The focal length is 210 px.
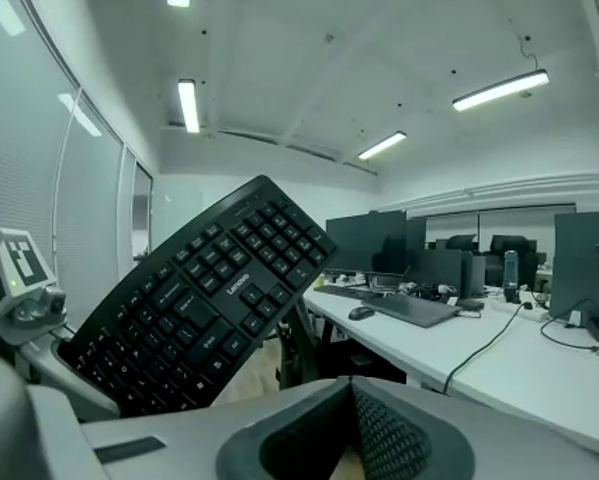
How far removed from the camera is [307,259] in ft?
0.784

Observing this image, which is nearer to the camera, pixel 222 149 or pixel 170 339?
pixel 170 339

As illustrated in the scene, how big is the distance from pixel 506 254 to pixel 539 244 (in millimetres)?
2562

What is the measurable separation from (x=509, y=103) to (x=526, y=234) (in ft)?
6.648

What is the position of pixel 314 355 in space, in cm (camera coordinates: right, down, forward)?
(3.9, 40.5, 68.4)

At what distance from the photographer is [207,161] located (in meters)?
3.848

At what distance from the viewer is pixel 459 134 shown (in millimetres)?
2866

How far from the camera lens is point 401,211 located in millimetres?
1021

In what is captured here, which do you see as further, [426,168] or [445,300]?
[426,168]

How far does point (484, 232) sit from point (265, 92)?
4.263 meters

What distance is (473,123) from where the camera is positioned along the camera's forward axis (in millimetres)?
2565

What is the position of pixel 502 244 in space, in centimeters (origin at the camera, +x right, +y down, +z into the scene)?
(162.9, -2.3, 124.4)

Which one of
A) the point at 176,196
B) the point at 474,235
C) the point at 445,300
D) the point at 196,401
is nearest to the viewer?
the point at 196,401

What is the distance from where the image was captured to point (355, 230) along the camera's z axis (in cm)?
125.5

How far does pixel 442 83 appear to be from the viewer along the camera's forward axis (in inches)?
88.74

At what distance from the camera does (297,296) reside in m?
0.216

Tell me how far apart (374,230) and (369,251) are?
12.6 cm

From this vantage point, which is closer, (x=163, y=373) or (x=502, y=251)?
(x=163, y=373)

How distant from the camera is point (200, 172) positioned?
3.793 meters

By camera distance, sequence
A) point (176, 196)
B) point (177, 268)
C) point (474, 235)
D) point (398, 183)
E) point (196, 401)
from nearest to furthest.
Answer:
point (196, 401) < point (177, 268) < point (474, 235) < point (176, 196) < point (398, 183)

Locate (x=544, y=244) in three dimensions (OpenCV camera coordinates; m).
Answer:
(3.538, -0.092, 1.854)

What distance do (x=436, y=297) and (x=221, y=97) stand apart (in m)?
3.948

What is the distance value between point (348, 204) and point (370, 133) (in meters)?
1.585
